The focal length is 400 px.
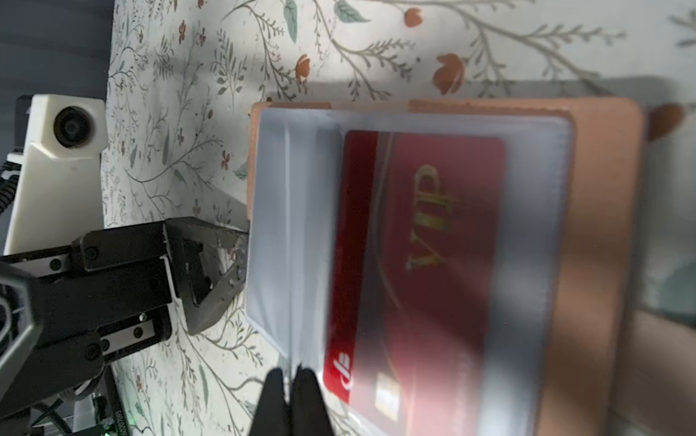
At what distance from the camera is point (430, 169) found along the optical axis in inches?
4.65

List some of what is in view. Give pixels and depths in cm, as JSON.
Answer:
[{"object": "holder", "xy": [599, 249], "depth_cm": 9.5}, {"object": "red credit card", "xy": [416, 286], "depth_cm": 12.4}]

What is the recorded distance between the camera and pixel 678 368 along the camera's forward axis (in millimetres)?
93

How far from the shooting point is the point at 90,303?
201 mm

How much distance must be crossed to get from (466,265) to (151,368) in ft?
1.116

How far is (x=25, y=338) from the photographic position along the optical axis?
0.117m

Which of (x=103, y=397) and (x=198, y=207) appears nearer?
(x=198, y=207)

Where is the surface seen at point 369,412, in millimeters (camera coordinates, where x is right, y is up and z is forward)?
(5, -58, 140)

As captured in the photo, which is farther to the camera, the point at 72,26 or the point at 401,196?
the point at 72,26

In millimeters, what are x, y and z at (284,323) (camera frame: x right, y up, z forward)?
(-28, -40, 169)

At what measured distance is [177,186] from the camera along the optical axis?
0.303 metres

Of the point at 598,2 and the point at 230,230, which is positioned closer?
the point at 598,2

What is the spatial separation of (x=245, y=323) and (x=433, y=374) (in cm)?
13.2

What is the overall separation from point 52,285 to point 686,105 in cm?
24.4

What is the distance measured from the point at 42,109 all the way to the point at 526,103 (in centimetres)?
21.3

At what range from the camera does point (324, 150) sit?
0.478 feet

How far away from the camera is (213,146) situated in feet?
0.821

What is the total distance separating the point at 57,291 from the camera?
0.189 metres
